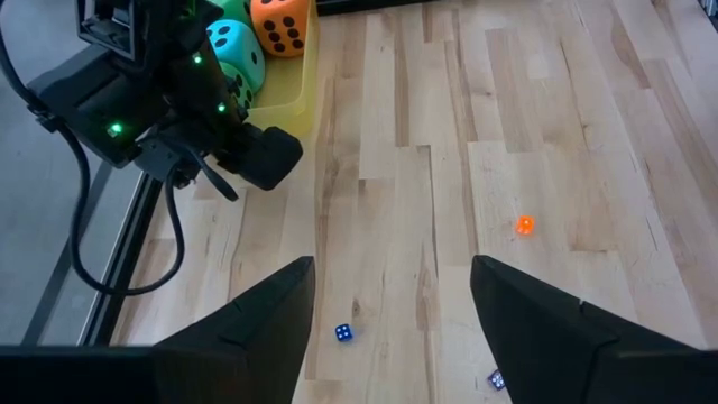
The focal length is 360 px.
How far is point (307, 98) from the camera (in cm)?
46.2
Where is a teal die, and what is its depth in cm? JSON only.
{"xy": [238, 49], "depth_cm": 47.9}
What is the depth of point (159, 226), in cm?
45.9
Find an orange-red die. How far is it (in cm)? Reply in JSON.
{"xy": [283, 29], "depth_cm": 52.1}
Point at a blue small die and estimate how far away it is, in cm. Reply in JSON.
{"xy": [342, 330], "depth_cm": 35.1}
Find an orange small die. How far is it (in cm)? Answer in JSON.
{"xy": [524, 225], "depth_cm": 37.0}
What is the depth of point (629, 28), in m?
0.478
